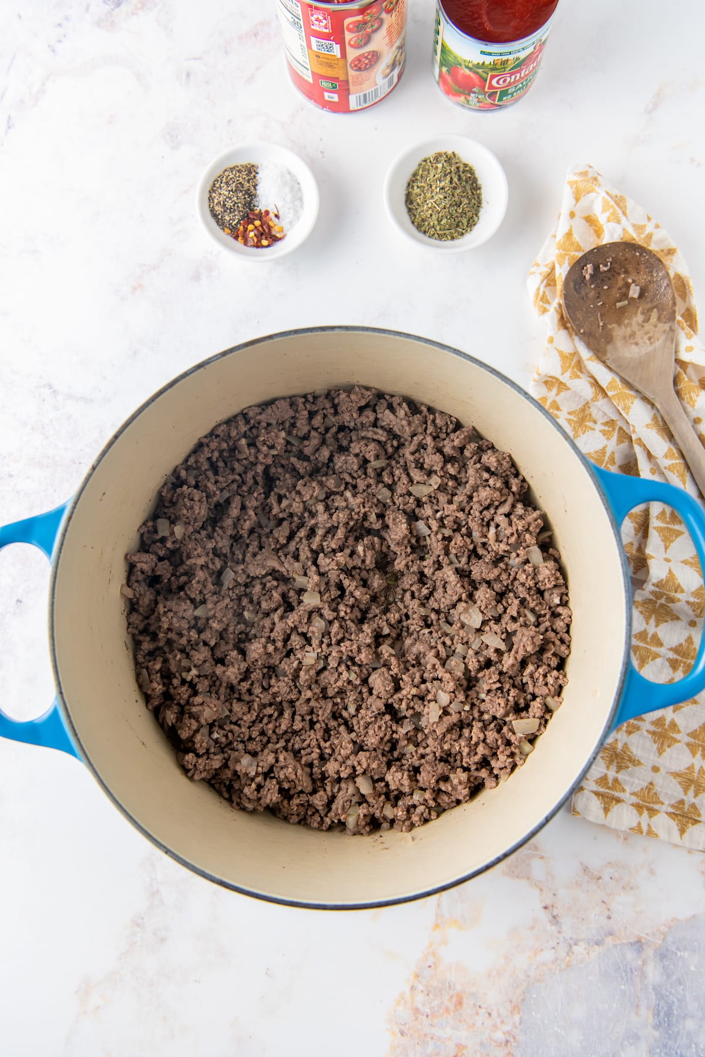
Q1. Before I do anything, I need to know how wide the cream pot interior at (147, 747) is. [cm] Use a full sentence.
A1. The width across the cream pot interior at (147, 747) works out to 29.2cm.

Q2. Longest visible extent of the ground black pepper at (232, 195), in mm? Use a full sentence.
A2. In the real world, the longest dimension of the ground black pepper at (232, 195) is about 43mm.

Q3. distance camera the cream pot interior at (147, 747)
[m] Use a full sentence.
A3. From the viewpoint of this photo, the cream pot interior at (147, 747) is 0.495m away.

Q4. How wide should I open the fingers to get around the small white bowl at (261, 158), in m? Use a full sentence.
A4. Side to side, the width of the small white bowl at (261, 158) is about 0.072m.

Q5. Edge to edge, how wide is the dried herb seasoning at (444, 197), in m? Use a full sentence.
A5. The breadth of the dried herb seasoning at (444, 197) is about 0.045m.

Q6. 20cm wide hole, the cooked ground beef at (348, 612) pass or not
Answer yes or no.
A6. no

